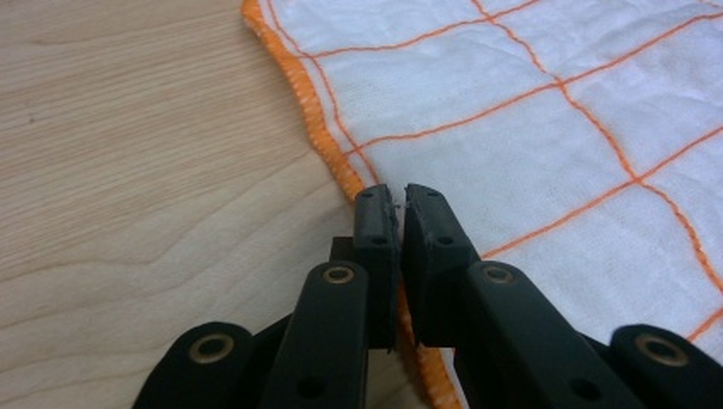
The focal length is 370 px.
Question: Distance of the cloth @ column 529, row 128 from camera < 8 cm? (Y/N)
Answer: N

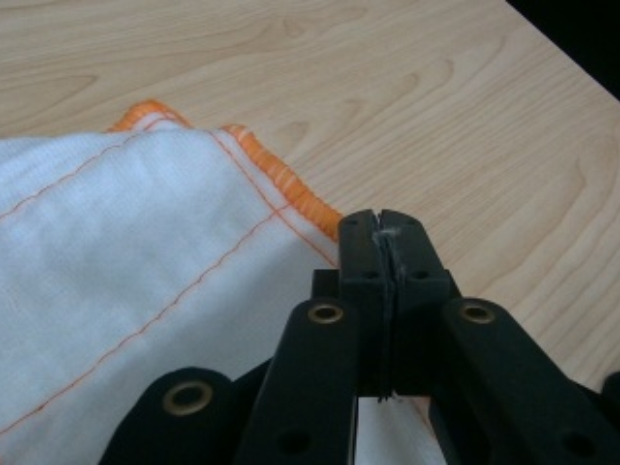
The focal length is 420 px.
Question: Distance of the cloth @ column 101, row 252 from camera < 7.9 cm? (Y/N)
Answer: N

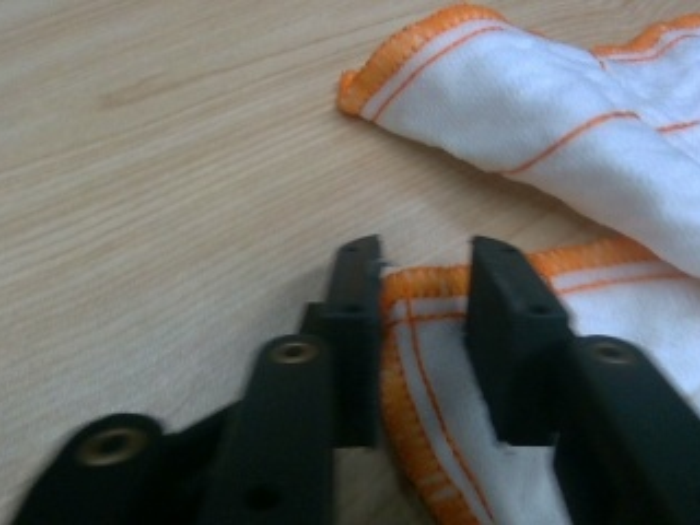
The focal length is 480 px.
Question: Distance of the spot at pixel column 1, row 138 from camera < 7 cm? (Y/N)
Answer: N

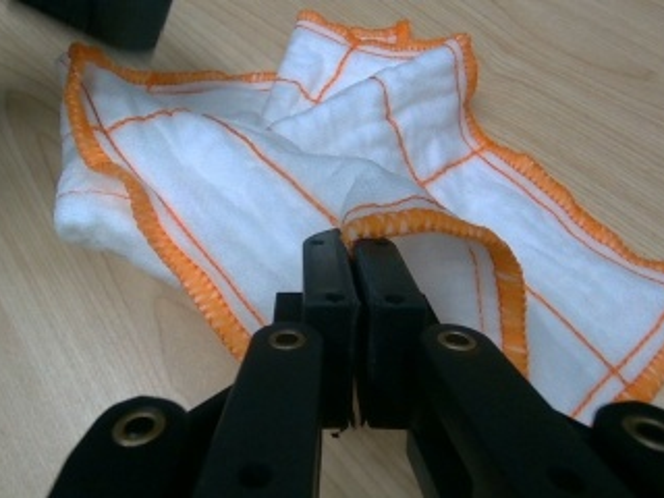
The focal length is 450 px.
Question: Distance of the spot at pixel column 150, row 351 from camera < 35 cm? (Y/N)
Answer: Y

